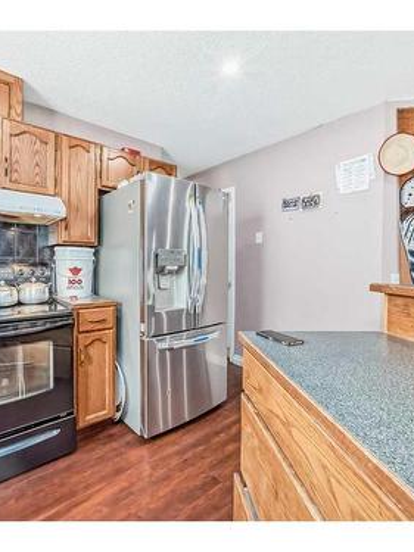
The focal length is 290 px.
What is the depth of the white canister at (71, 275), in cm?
214.3
